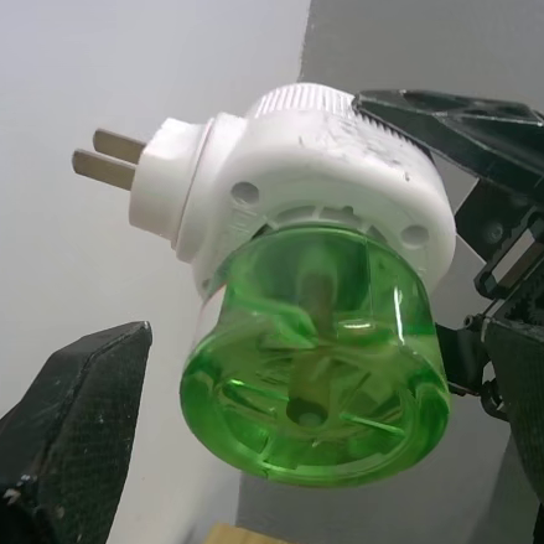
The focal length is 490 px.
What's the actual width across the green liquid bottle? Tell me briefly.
Probably around 5.0 cm.
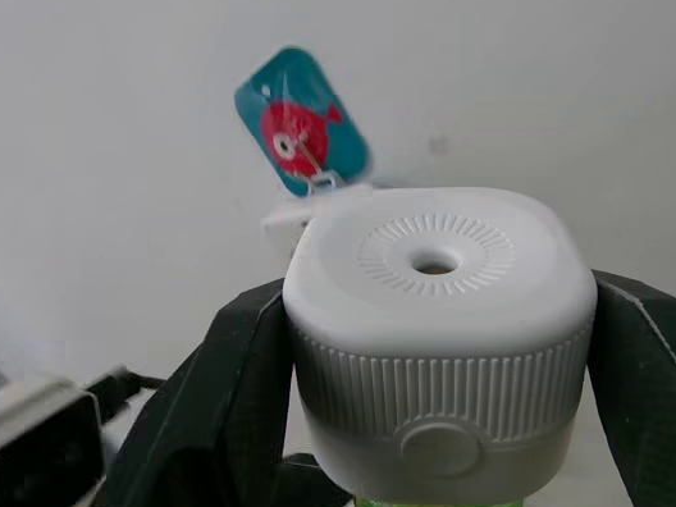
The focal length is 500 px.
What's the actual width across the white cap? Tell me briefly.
Probably around 4.7 cm.
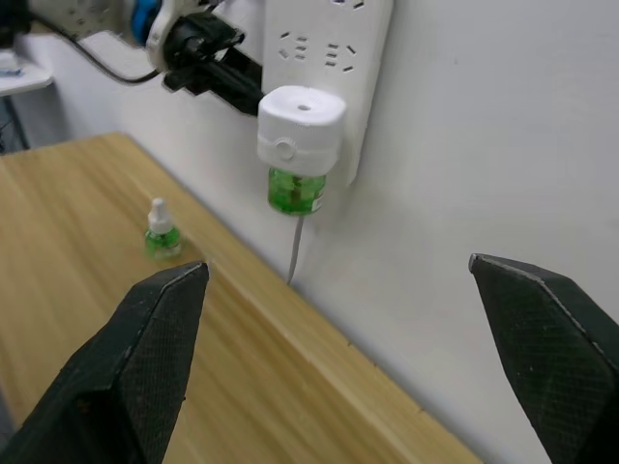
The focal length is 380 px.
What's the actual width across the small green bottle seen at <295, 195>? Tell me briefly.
Probably around 4.0 cm.
